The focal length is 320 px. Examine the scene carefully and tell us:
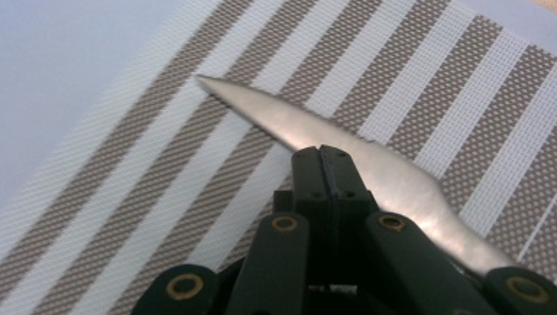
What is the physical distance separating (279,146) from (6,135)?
110mm

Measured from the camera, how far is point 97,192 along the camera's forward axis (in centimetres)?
12.1

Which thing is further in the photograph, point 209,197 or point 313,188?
point 209,197

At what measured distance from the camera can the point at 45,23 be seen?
138 mm

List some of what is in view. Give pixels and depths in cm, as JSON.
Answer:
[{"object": "striped placemat", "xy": [444, 68], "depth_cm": 11.7}, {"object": "slim silver knife", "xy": [330, 136], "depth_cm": 11.4}, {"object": "metal knife", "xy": [287, 123], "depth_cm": 11.7}]

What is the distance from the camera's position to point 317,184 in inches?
3.11

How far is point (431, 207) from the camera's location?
0.333 feet

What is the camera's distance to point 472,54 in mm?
117

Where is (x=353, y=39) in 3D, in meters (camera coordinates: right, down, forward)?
(0.030, -0.047, 0.123)

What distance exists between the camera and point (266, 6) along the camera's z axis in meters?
0.129

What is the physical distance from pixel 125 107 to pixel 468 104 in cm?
13.2

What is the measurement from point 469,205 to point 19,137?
173mm

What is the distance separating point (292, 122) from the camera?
11.7 cm

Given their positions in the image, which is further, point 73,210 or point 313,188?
point 73,210

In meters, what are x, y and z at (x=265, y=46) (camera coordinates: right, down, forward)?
(-0.005, -0.044, 0.125)

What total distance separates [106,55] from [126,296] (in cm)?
9.5

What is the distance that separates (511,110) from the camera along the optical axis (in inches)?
4.37

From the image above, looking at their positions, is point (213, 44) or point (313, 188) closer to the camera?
point (313, 188)
